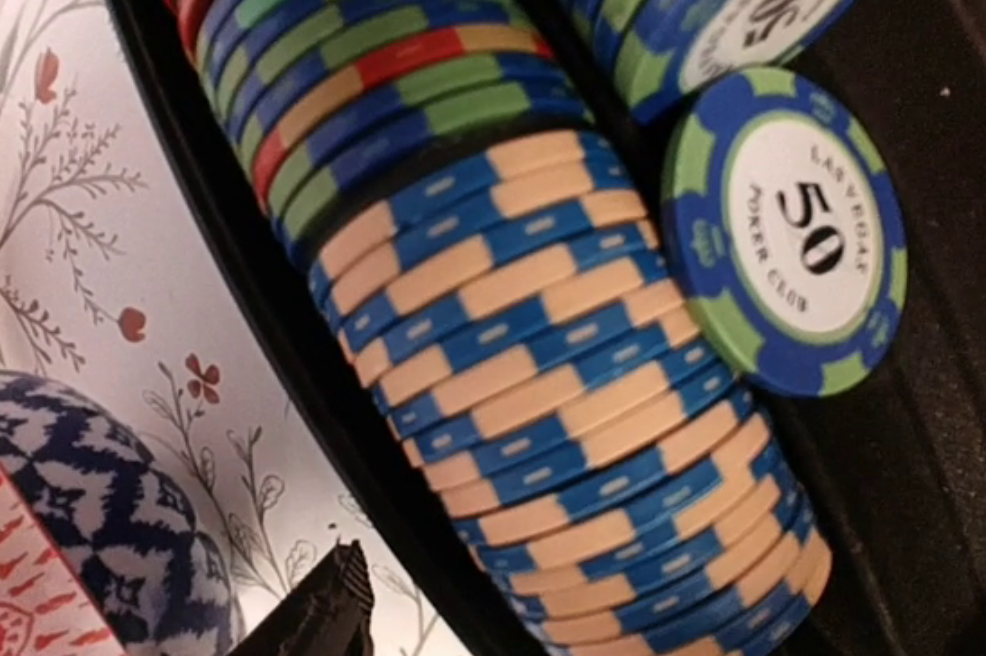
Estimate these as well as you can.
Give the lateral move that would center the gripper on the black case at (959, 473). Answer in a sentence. The left/right gap between the gripper fingers and the black case at (959, 473) measures 6.9 centimeters right.
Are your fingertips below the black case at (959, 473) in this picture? Yes.
